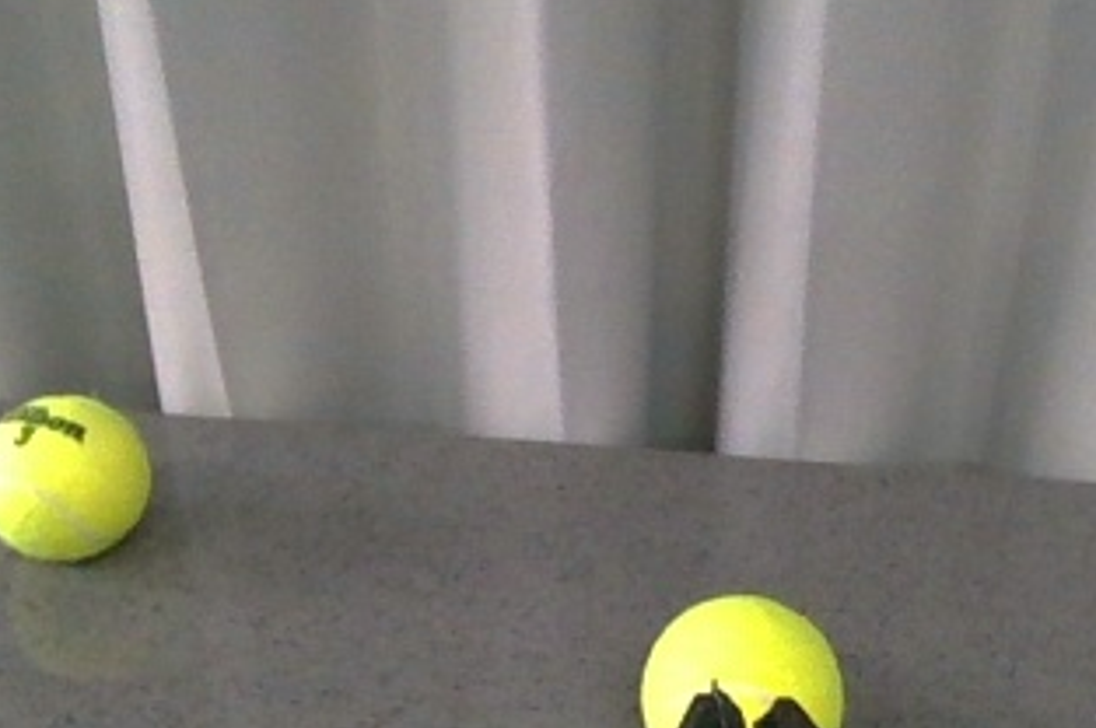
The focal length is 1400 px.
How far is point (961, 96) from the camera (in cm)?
58.9
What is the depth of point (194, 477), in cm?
65.0
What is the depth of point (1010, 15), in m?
0.576
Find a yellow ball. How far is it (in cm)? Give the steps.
Pixel: (57, 477)
Edges: (61, 397), (61, 561)
Span in the image = 561 - 397 = 164 px
Real span ≈ 6.7 cm
Distance = focal length * real span / span in the image = 1400 * 6.7 / 164 = 57.2 cm
